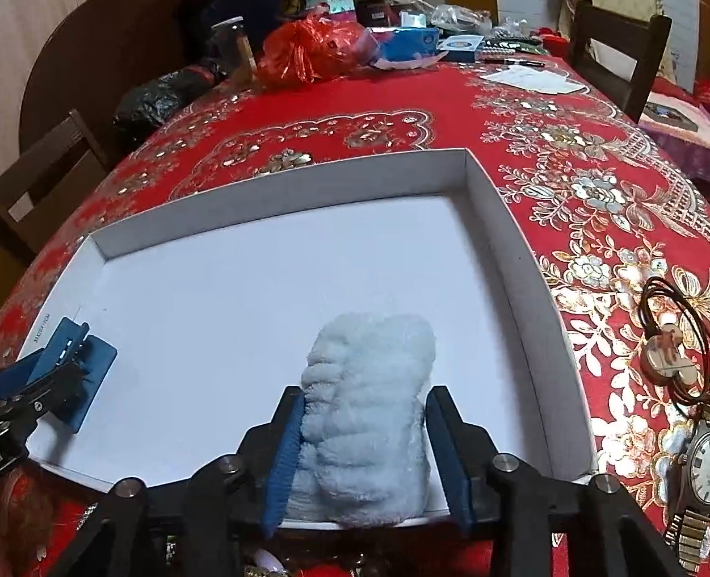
From the camera, how far is the shallow white tray at [516, 246]?
a. 9 in
b. 6 in
Answer: b.
From the camera, how far is the fluffy light-blue scrunchie at [369, 405]?
a. 1 in
b. 2 in
c. 4 in
Answer: c.
From the camera, how far is the spot at pixel [86, 247]?
a. 20 in
b. 5 in
c. 10 in
Answer: c.
From the camera, how far is the spot at pixel [230, 123]?
a. 12 in
b. 5 in
c. 7 in
d. 19 in
Answer: d.
